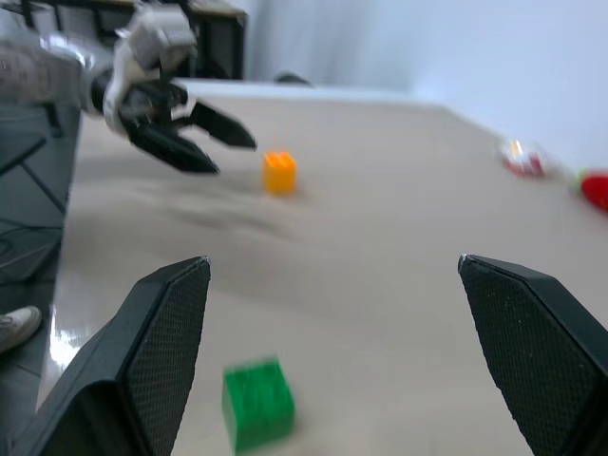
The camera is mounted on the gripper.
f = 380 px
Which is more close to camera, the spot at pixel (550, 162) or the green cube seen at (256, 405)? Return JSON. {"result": "green cube seen at (256, 405)"}
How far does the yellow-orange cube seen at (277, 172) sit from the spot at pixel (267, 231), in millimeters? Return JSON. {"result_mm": 78}
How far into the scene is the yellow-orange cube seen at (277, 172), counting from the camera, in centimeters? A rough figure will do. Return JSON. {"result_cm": 41}
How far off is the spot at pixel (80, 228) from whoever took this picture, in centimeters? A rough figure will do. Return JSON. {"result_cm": 34}
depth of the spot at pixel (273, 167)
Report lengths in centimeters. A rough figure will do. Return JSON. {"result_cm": 41}
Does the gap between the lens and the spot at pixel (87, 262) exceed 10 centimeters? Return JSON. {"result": true}
